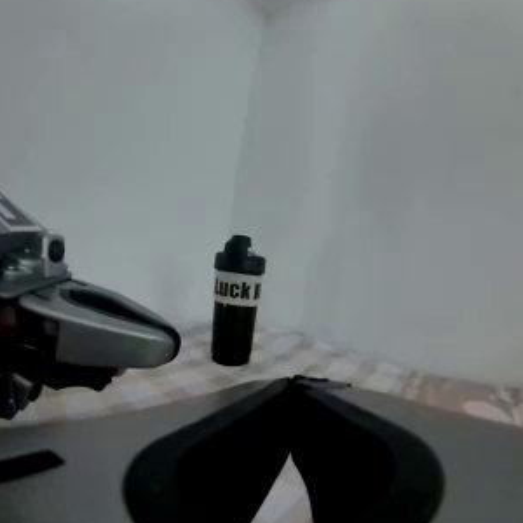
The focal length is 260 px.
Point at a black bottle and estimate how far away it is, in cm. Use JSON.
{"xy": [239, 304], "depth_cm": 41.1}
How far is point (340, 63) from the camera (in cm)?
62.5
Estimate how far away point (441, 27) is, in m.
0.479
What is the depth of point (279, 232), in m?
0.678
